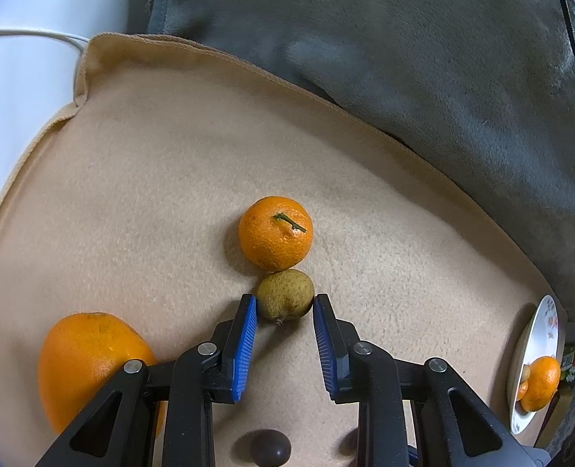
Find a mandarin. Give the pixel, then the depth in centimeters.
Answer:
(276, 238), 10.8 centimeters

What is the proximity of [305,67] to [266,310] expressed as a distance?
5.49 inches

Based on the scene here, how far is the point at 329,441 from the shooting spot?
0.11 meters

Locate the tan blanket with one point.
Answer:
(136, 179)

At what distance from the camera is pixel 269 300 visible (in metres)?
0.11

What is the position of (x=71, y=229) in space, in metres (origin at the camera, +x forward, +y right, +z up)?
(0.084, -0.101, 0.003)

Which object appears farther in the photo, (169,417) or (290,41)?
(290,41)

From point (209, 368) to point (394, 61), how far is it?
0.16 m

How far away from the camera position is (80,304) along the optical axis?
3.10 inches

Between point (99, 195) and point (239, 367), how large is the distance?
0.10 metres

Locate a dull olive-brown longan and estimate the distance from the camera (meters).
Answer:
(286,298), 0.109 meters

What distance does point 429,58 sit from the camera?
0.272 feet

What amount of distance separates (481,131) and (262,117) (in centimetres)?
12.6

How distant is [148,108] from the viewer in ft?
0.35

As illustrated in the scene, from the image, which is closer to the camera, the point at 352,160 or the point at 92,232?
the point at 92,232

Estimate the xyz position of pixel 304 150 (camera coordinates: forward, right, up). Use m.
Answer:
(0.124, 0.009, 0.043)

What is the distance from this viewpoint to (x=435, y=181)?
146 mm

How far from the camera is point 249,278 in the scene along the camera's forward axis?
0.11 m

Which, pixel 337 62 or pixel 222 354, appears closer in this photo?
pixel 222 354

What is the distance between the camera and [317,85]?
13.5cm
